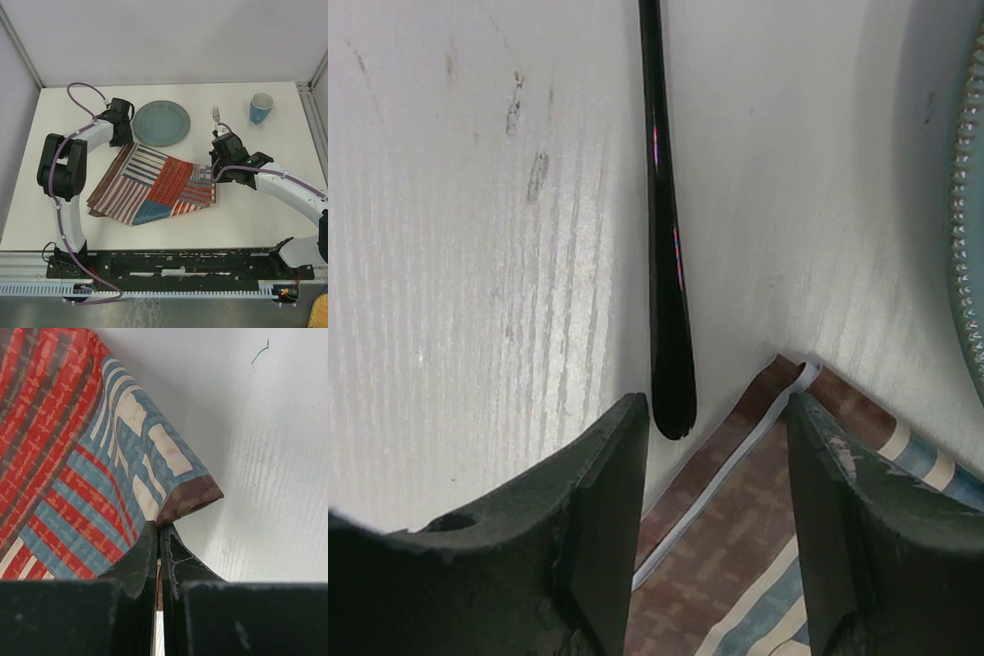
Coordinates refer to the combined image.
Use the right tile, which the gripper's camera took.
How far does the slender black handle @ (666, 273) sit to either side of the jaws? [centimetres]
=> Left: 1 cm.
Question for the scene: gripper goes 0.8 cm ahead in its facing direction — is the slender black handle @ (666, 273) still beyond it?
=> Yes.
